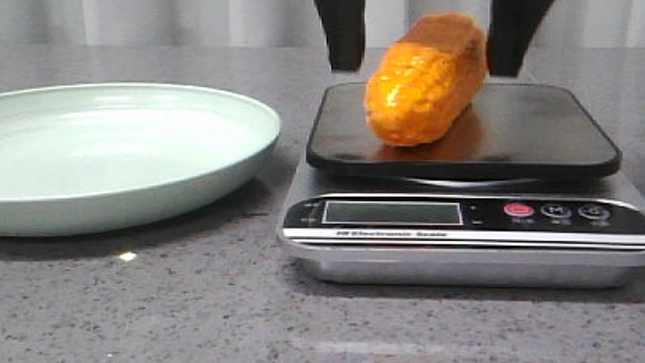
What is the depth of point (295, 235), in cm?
29.3
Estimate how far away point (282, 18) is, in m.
0.795
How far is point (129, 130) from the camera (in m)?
0.472
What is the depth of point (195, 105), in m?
0.471
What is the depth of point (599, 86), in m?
0.837
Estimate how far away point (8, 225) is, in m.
0.308
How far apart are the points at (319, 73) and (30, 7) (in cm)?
30.3
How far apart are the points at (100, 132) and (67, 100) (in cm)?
2.9
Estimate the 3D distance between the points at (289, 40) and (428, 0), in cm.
15.3
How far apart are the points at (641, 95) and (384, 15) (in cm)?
26.8
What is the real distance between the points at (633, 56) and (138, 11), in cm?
48.8
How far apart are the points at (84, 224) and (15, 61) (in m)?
0.570
